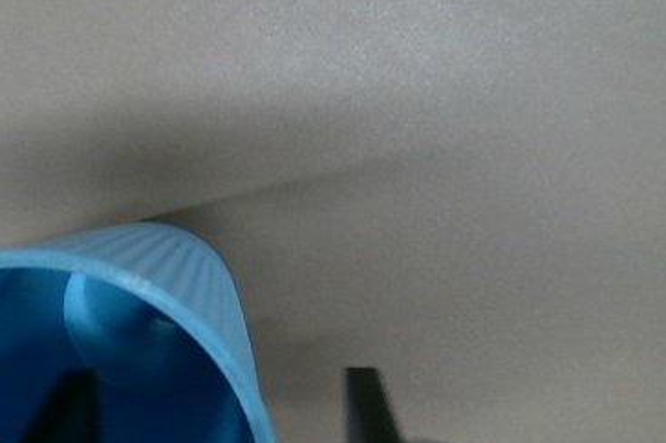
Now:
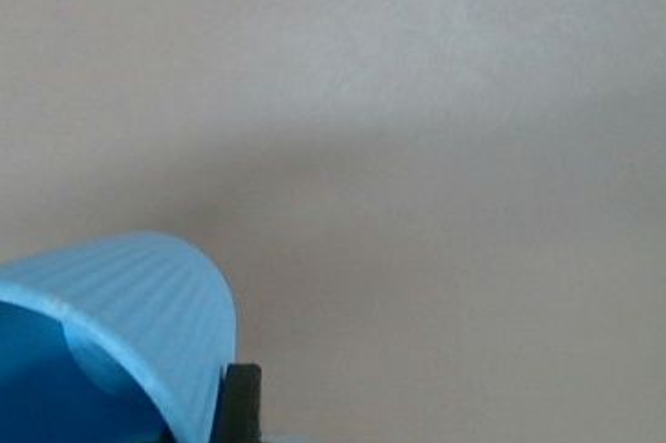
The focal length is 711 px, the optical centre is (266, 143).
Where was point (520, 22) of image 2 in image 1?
[526, 26]
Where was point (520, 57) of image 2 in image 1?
[522, 87]
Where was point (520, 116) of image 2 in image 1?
[516, 190]
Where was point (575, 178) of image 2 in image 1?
[604, 303]
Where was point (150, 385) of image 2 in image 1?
moved
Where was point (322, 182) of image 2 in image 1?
hidden
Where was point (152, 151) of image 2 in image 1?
out of view
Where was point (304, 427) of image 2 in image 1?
out of view
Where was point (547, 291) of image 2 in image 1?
out of view
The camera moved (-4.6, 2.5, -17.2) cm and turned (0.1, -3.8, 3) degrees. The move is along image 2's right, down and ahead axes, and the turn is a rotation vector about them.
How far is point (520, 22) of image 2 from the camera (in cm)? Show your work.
Same point in image 1: (526, 26)
Lens distortion: small
Corrected for the turn = (526, 26) rotated by (-0.1, 3.8, -3) degrees = (574, 9)
Shift in x = 574 − 520 = 54 px
Pixels from centre = 574 − 266 = 308 px
Depth = (focal length × move right − pixels from centre × move ahead) / shift = (711 × (-4.6) − 308 × (-17.2)) / 54 = (-3270.6 − (-5297.6)) / 54 = 2027 / 54 = 37.5 cm
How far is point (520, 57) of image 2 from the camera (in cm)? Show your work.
Same point in image 1: (522, 87)
Lens distortion: small
Corrected for the turn = (522, 87) rotated by (-0.1, 3.8, -3) degrees = (573, 72)
Shift in x = 573 − 520 = 53 px
Pixels from centre = 573 − 266 = 307 px
Depth = (focal length × move right − pixels from centre × move ahead) / shift = (711 × (-4.6) − 307 × (-17.2)) / 53 = (-3270.6 − (-5280.4)) / 53 = 2009.8 / 53 = 37.9 cm
